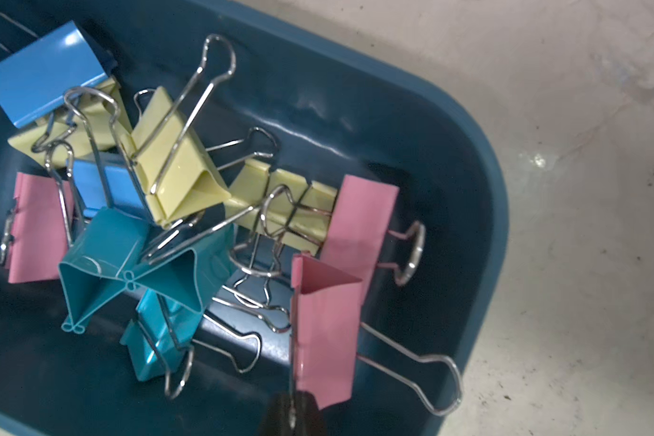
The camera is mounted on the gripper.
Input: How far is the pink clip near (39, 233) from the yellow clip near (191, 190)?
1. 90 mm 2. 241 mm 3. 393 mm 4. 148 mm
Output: 1.
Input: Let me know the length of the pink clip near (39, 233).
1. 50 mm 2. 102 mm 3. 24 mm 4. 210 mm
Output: 1.
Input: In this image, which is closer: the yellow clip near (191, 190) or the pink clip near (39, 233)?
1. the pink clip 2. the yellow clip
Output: 2.
